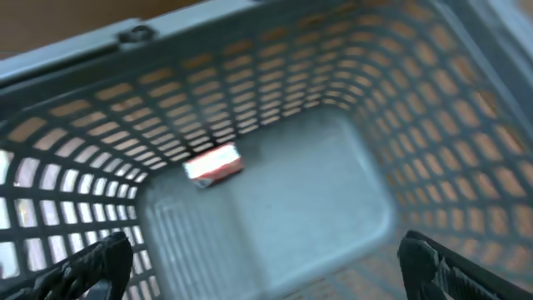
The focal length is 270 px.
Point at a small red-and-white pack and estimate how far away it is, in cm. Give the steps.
Position in the image: (219, 162)
Opposite edges: (189, 178), (239, 154)
Apparent span = √((239 - 189)² + (178 - 154)²) = 55 px
True span ≈ 7.5 cm
Depth = focal length · true span / apparent span = 270 · 7.5 / 55 = 36.8 cm
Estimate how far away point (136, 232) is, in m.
0.37
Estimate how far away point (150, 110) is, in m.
0.26
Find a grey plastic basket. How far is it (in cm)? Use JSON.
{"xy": [386, 82], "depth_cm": 31.9}
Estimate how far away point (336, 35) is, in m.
0.27
